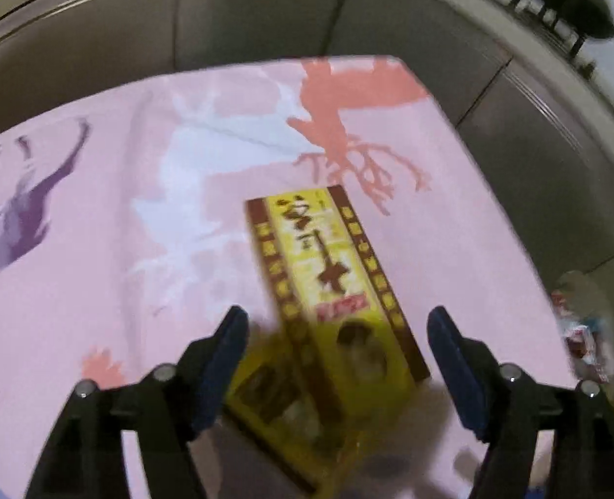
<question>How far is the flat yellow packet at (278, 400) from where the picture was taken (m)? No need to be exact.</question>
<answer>About 0.14 m.</answer>
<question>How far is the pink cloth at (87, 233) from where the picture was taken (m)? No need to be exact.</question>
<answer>About 0.15 m.</answer>
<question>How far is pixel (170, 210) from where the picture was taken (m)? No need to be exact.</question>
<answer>About 0.17 m.</answer>
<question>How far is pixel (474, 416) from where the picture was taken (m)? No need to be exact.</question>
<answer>About 0.07 m.</answer>
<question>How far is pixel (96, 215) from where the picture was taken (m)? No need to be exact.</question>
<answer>About 0.16 m.</answer>
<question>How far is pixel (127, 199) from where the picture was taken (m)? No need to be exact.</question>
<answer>About 0.17 m.</answer>
